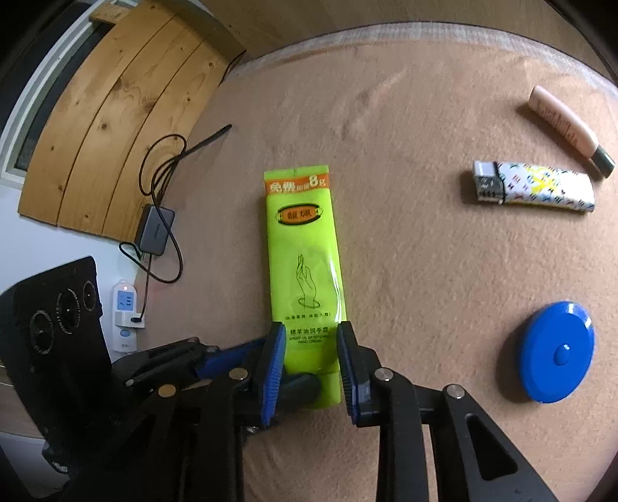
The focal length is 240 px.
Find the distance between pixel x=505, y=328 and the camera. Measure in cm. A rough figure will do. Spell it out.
Nine centimetres
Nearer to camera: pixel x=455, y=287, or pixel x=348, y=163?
Pixel x=455, y=287
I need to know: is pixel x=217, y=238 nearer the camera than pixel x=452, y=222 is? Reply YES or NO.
NO
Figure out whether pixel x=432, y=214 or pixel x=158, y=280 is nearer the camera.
Pixel x=432, y=214
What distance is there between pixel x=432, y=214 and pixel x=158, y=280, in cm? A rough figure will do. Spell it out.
Thirty-one centimetres
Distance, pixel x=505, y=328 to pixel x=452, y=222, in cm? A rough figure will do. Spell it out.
Six centimetres
